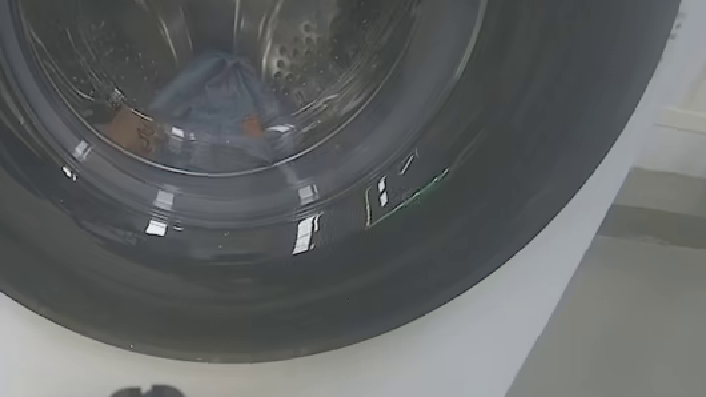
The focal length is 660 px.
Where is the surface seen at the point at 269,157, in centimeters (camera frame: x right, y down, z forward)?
(-5.7, -2.8, 46.4)

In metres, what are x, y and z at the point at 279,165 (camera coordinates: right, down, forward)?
(-0.051, -0.022, 0.466)

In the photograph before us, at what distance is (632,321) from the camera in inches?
43.90

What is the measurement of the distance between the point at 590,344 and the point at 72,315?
0.812 m

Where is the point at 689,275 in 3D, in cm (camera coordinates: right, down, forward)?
(57.6, 14.3, 132.4)

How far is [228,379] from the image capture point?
508 millimetres

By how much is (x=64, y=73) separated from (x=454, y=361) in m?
0.368

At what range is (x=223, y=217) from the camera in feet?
1.457

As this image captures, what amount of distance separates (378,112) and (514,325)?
20.4cm

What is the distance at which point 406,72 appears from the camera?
451mm

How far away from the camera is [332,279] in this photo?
1.444 ft

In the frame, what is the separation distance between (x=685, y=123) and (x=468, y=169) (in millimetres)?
1200

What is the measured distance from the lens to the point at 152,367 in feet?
1.594

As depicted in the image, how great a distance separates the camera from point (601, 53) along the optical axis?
0.407 meters

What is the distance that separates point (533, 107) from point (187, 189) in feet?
0.710

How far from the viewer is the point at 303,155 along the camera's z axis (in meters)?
0.466

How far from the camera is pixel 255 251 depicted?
1.421ft
